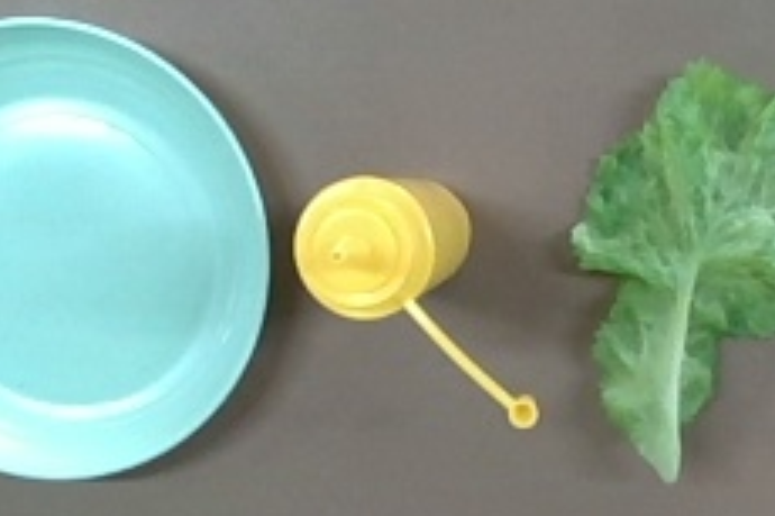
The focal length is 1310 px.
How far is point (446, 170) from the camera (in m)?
0.57
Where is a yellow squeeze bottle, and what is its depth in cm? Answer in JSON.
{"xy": [382, 241], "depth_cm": 42.9}
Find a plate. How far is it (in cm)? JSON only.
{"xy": [38, 214], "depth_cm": 57.9}
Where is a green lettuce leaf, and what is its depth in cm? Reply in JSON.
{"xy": [726, 220], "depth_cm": 55.1}
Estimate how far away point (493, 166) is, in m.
0.57
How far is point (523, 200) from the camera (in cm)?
57.4
